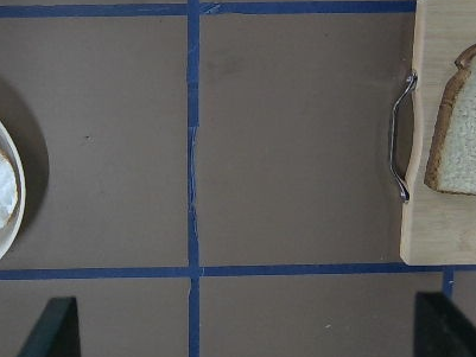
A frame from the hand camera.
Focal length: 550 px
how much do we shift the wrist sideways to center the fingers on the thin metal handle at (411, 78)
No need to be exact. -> right 17 centimeters
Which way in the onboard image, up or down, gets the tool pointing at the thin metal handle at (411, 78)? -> up
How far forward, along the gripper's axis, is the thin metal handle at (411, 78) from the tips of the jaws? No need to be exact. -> about 32 centimeters
